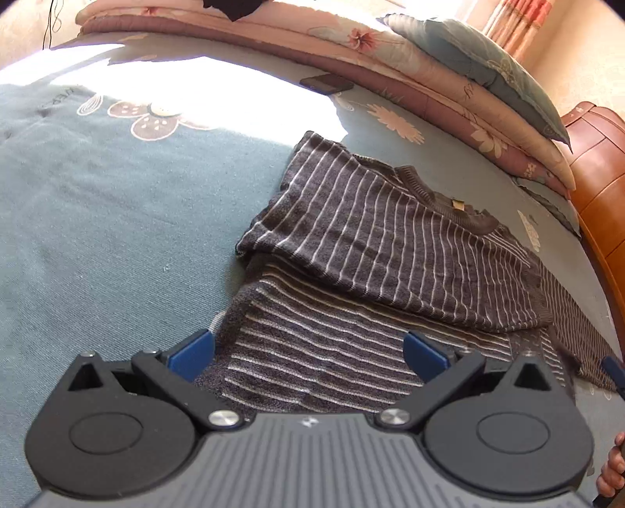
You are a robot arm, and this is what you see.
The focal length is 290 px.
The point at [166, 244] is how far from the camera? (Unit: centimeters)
22.0 centimeters
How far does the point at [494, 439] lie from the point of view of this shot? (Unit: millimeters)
46 millimeters
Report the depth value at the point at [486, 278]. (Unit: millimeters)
343 millimeters
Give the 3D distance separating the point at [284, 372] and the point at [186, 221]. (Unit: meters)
0.153 meters
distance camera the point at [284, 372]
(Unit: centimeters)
18.6 centimeters
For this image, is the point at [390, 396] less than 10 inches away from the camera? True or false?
True
